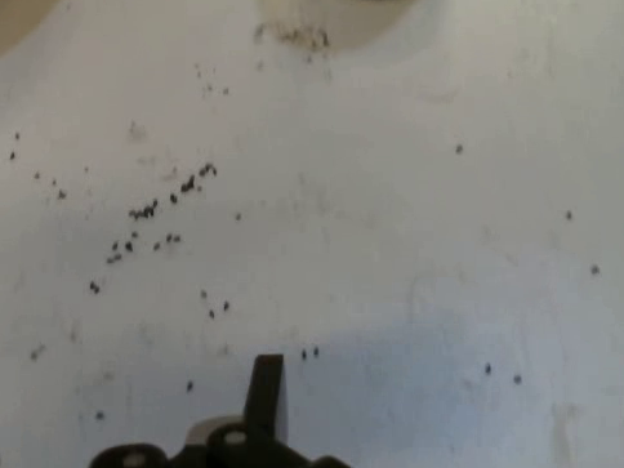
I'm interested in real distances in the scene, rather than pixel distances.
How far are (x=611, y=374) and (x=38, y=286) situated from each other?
8.78 inches

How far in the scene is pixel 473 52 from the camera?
1.106ft

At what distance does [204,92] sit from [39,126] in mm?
75

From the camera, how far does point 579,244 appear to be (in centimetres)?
29.9

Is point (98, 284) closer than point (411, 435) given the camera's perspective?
No

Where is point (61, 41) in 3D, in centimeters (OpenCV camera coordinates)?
(-11.6, -8.9, 36.4)

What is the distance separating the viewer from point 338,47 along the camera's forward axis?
13.62 inches

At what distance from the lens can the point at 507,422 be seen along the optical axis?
0.277m

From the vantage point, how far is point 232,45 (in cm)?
35.3

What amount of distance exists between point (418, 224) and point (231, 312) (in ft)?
0.268

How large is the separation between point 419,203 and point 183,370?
4.48 inches

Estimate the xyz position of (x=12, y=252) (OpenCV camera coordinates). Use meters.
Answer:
(-0.124, 0.008, 0.325)

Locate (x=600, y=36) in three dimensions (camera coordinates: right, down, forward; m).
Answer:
(0.121, -0.083, 0.333)

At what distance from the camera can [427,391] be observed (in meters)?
0.285

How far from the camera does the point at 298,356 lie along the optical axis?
29.5cm

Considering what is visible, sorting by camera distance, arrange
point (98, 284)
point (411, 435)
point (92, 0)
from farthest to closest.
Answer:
point (92, 0), point (98, 284), point (411, 435)

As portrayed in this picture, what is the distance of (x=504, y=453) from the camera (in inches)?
10.76

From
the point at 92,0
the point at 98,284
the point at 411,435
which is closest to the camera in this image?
the point at 411,435

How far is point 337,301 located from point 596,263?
0.323 feet

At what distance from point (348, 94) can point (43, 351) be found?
16.4 cm

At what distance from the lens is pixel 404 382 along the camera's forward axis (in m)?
0.287

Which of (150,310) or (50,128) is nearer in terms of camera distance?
(150,310)

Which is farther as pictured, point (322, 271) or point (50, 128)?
point (50, 128)
